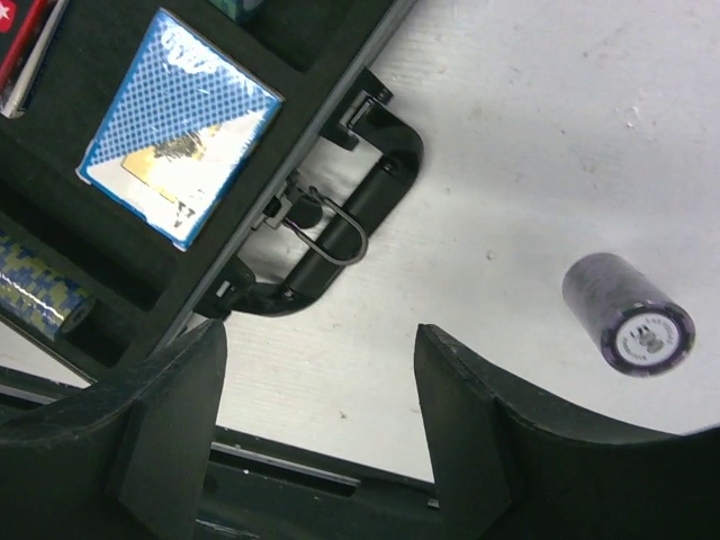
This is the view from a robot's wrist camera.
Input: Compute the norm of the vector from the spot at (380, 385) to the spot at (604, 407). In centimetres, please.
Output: Approx. 14 centimeters.
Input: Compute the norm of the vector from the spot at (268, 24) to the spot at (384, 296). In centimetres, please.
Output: Approx. 17 centimeters.
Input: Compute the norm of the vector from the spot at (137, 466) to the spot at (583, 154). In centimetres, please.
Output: Approx. 27 centimeters.
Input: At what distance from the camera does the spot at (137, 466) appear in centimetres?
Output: Approx. 8 centimeters.
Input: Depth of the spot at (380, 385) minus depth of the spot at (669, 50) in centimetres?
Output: Approx. 8 centimeters.
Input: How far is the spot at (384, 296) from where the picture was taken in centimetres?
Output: Approx. 31 centimeters.
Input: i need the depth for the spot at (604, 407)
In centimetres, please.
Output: Approx. 32 centimeters.
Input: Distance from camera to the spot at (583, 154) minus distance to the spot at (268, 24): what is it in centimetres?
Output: Approx. 4 centimeters.
